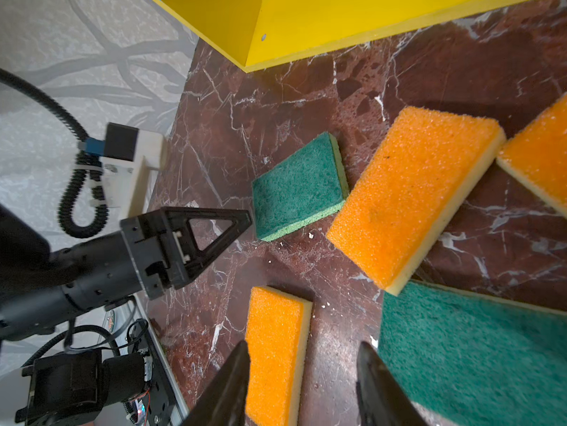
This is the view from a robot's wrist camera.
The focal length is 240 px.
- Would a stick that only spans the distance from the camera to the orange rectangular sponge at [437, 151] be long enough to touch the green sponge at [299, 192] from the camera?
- No
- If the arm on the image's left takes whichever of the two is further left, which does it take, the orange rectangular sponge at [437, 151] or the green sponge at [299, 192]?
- The green sponge
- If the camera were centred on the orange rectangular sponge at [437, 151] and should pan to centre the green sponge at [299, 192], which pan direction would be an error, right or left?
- Right
